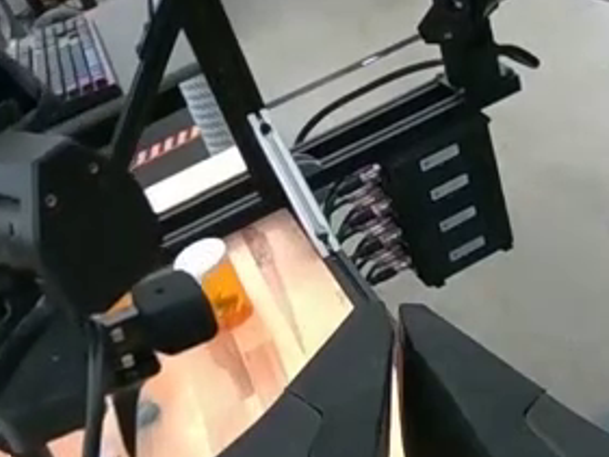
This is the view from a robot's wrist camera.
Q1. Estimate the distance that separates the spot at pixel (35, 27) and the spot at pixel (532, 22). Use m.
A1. 2.06

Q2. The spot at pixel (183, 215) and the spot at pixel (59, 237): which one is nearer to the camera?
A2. spot at pixel (59, 237)

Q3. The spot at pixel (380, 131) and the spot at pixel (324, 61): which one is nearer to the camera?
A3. spot at pixel (380, 131)

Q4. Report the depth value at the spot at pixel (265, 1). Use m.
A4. 3.90

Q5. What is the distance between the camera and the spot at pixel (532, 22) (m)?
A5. 2.75

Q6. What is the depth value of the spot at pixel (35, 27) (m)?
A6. 1.31

